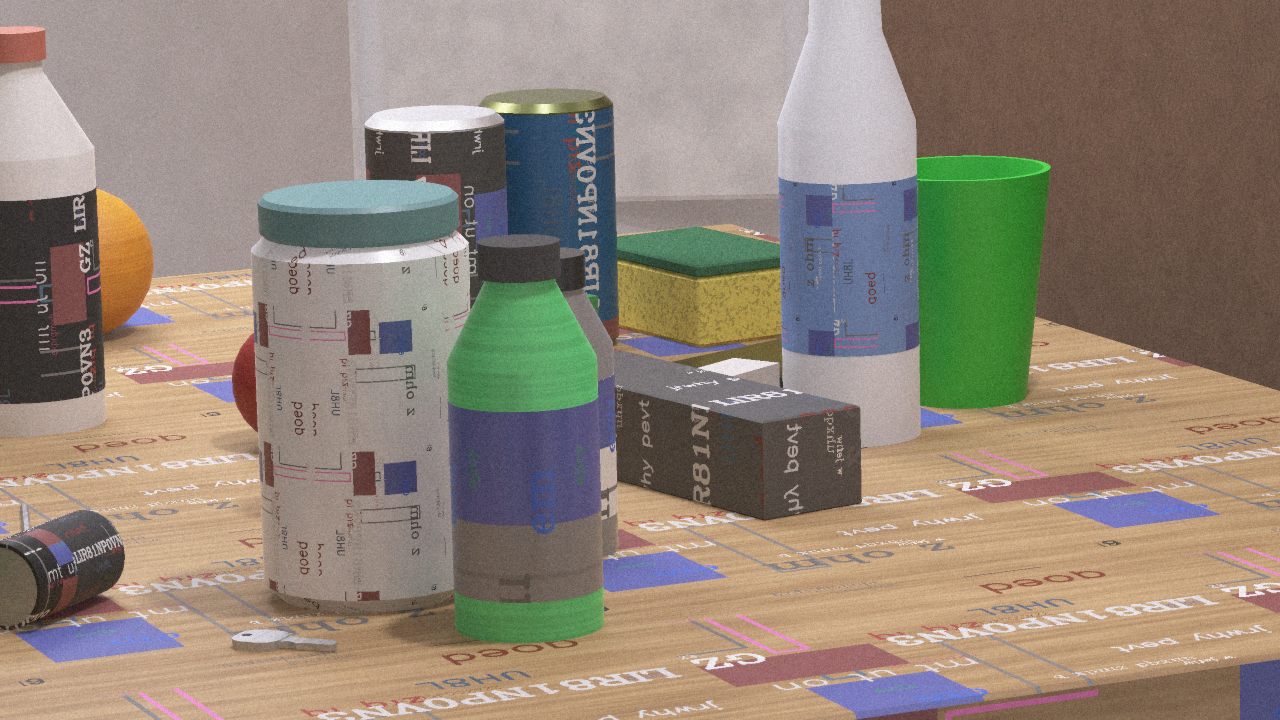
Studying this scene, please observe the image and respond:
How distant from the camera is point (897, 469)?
200.5 centimetres

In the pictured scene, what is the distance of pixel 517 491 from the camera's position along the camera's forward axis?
5.609 ft

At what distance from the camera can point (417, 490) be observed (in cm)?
176.4

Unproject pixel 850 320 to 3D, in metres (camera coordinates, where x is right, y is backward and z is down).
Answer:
(0.090, -2.042, -0.017)

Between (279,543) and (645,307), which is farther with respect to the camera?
(645,307)

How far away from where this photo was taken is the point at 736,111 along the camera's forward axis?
423.1 centimetres

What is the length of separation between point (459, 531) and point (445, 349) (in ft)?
0.251

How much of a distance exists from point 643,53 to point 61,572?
2.497 metres

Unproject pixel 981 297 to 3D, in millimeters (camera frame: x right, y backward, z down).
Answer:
(152, -2116, -28)

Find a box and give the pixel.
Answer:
[733,440]

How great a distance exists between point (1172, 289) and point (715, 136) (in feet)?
6.048

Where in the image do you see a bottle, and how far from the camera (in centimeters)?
[524, 454], 170.7 centimeters

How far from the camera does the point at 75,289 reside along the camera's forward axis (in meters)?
2.121

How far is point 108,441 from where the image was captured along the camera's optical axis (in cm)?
210.6

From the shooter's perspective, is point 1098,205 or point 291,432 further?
point 1098,205

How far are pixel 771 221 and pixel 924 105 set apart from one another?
5.678 ft

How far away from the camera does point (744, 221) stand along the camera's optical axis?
14.306 ft

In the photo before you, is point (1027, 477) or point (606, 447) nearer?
point (606, 447)

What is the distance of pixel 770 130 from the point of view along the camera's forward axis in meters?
4.233
